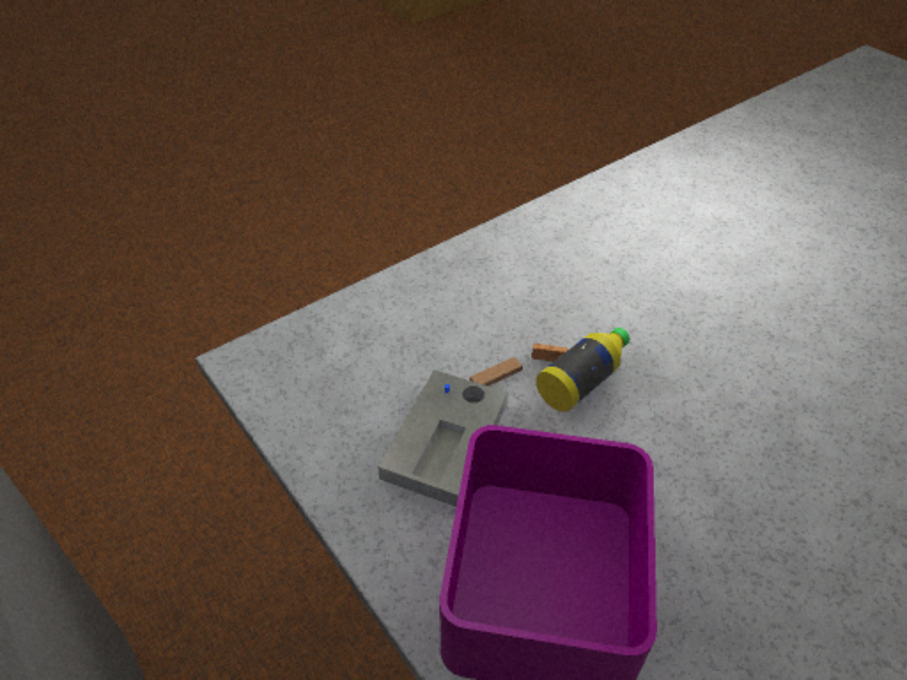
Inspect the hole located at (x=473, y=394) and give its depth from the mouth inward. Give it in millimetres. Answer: 25mm
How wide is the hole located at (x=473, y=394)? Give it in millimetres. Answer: 32mm
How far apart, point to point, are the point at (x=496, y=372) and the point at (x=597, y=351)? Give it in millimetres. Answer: 152mm
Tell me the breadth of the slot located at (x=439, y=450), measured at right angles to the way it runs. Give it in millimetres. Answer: 38mm
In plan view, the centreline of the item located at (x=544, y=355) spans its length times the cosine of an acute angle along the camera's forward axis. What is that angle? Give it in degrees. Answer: 80 deg
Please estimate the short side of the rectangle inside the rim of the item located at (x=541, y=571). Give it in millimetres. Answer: 200mm
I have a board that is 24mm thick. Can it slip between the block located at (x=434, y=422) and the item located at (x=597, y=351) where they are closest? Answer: yes
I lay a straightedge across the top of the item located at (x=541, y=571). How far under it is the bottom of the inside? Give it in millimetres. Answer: 120mm
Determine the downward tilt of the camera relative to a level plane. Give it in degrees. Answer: 46 deg
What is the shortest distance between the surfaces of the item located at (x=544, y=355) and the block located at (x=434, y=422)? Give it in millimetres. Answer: 100mm
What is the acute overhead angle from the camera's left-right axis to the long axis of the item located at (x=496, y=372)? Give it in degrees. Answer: 31 deg
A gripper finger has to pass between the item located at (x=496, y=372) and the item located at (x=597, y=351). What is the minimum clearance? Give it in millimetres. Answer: 46mm
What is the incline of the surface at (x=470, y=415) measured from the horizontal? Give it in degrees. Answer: 0 deg
